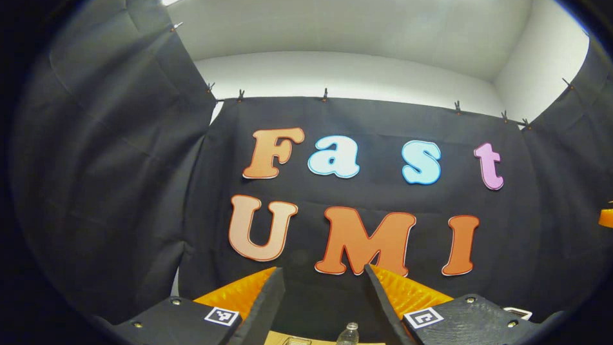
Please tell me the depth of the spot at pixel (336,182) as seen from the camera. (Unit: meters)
approx. 0.831 meters

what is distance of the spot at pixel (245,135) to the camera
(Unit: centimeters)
approx. 112.0 centimeters

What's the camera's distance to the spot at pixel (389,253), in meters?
approx. 0.650 meters

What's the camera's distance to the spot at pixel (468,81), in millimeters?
approx. 1485 millimeters

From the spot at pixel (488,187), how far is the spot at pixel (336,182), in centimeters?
approx. 68.4 centimeters

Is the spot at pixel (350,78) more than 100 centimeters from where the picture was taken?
yes

